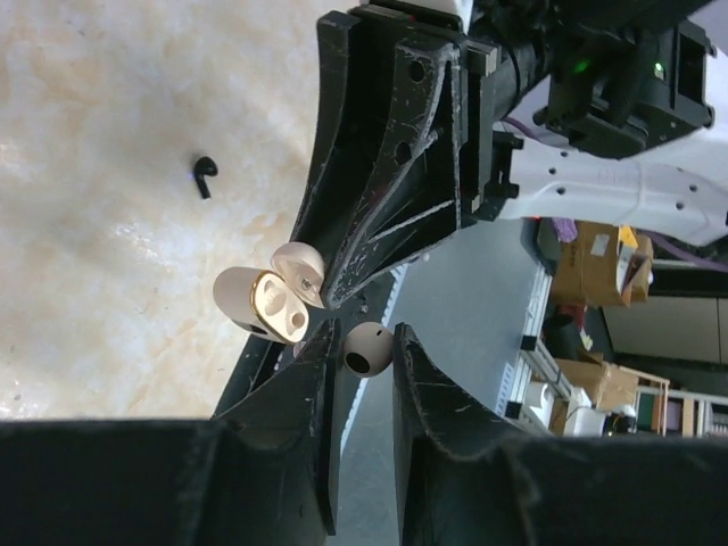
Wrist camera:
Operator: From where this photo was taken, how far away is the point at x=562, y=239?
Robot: 100.8 cm
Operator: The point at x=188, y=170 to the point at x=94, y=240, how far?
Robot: 8.7 cm
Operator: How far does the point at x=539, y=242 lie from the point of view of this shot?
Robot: 91.6 cm
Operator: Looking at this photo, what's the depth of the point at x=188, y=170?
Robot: 36.7 cm
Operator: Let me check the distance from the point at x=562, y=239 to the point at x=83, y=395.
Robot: 92.3 cm
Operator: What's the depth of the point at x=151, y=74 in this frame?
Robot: 34.3 cm
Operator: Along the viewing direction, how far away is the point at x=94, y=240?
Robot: 31.5 cm
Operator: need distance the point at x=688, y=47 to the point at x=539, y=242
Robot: 66.5 cm
